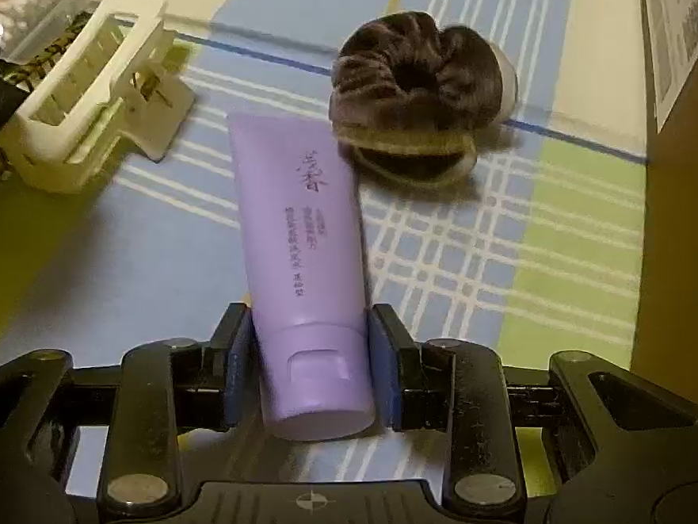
Is the width of the lilac plastic squeeze tube smaller than 12 mm? -> no
From the dark plush scrunchie located at (416, 80) to the lilac plastic squeeze tube located at (301, 254): what is the 3D move in camera-relative left/right, up/down and forward/back? I need it in mm. -> left: 36 mm, down: 49 mm, back: 45 mm
